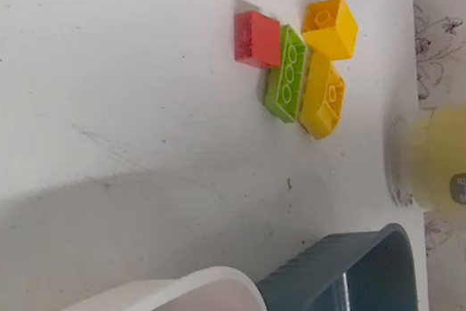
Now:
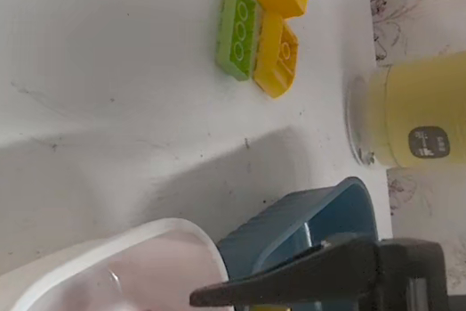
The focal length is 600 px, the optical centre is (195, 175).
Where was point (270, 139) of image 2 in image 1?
[312, 180]
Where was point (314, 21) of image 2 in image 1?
[360, 64]
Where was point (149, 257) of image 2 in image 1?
[199, 304]
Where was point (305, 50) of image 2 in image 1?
[350, 92]
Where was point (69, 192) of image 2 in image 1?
[120, 230]
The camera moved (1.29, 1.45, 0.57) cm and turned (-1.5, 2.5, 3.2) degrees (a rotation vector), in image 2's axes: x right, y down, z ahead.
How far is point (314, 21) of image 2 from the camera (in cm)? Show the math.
In image 1: (360, 64)
Lens distortion: small, but non-square pixels can throw off triangulation
Depth by eye: about 61.0 cm
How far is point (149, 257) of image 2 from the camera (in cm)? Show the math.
In image 1: (199, 304)
Lens distortion: small, but non-square pixels can throw off triangulation
Depth by eye: about 31.9 cm
